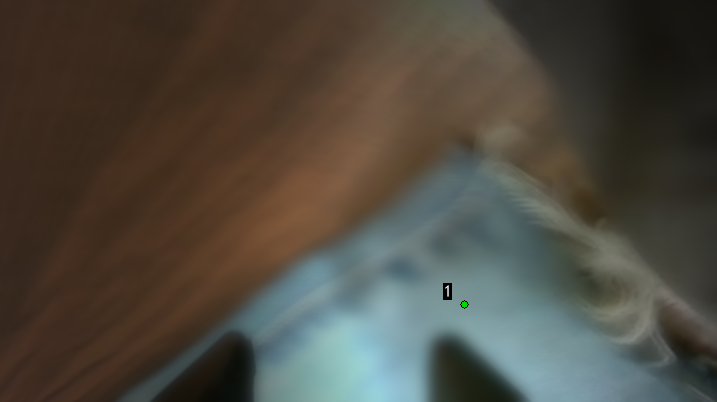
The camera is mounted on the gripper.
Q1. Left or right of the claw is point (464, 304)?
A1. right

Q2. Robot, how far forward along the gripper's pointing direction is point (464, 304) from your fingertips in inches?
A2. 0.9 in

